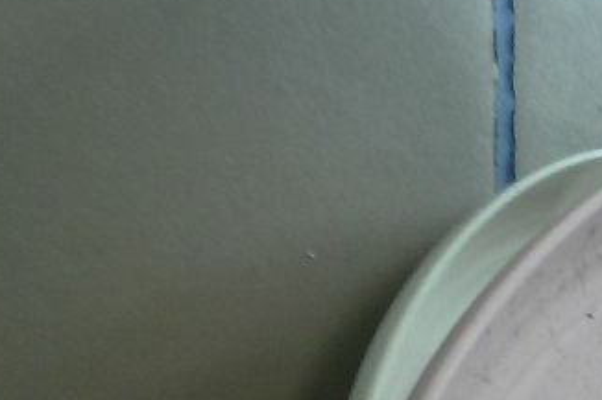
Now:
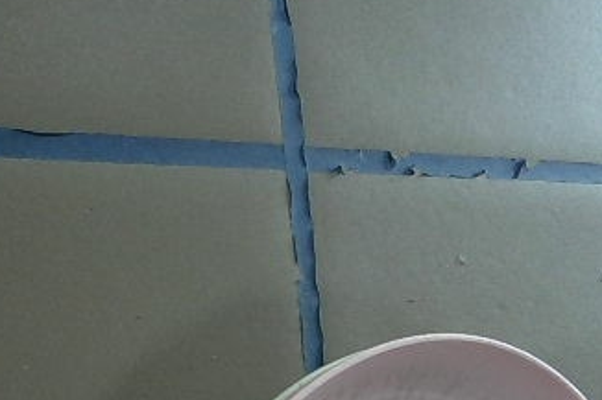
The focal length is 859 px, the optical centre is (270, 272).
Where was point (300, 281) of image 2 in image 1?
[498, 81]
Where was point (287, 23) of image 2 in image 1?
out of view
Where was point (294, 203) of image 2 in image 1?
out of view
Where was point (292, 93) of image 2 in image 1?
out of view
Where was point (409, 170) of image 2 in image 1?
out of view
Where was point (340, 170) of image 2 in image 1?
out of view
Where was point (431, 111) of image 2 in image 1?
out of view
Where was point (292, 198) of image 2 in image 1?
out of view
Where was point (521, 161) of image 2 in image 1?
out of view
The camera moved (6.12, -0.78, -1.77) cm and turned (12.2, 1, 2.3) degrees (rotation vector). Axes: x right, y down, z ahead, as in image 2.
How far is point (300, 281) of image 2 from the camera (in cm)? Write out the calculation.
Same point in image 1: (498, 81)
Lens distortion: small
Corrected for the turn = (498, 81) rotated by (-12.2, -1, -2.3) degrees = (473, 259)
Disparity in x = 473 - 300 = 173 px
Pixels from centre = 473 - 270 = 203 px
Depth = (focal length · move right - pixels from centre · move ahead) / disparity = (859 · 6.12 - 203 · (-1.77)) / 173 = (5257.08 - (-359.31)) / 173 = 5616.39 / 173 = 32.5 cm
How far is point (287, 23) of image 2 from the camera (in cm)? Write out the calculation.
Same point in image 1: out of view, so can't triangulate
Depth by eye ≈ 33.7 cm
